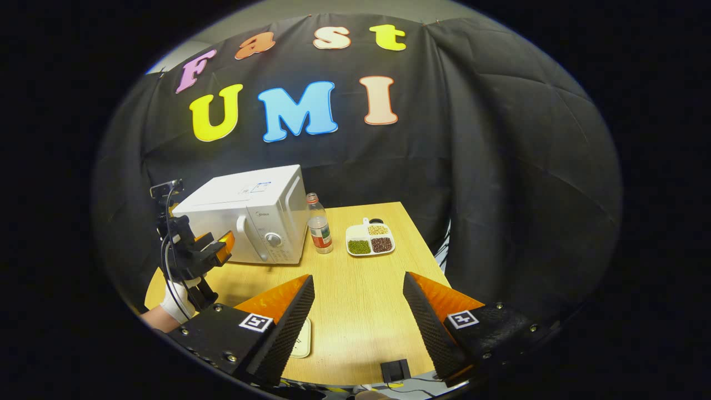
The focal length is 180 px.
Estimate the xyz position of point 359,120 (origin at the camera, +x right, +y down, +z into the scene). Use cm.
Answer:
(1.4, -42.7, 72.1)

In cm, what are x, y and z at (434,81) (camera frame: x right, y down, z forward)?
(40.0, -71.7, 64.2)

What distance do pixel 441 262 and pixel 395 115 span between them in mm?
998

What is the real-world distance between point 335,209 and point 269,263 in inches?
16.24

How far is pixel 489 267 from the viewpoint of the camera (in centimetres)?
60.7

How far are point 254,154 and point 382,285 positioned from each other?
800mm

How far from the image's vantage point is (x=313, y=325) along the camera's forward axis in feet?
1.026

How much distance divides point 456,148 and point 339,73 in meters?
0.664

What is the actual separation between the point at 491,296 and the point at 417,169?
2.830 feet

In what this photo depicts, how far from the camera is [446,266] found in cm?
88.8

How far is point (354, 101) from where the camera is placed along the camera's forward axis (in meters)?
0.677

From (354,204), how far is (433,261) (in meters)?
0.519

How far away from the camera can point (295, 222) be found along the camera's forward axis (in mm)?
521

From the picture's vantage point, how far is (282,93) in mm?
603

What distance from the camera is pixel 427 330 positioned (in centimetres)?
7.3

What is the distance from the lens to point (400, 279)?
433mm

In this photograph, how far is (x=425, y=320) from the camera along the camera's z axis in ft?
0.262

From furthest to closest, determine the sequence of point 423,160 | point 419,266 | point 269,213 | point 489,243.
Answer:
point 423,160, point 489,243, point 419,266, point 269,213

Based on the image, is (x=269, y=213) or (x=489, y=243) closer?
(x=269, y=213)

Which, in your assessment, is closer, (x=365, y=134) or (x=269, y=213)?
(x=269, y=213)

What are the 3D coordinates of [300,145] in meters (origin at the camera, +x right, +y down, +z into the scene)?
(-0.252, -0.296, 0.733)

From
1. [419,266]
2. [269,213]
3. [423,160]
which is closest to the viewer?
[269,213]

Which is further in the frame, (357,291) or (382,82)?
(382,82)
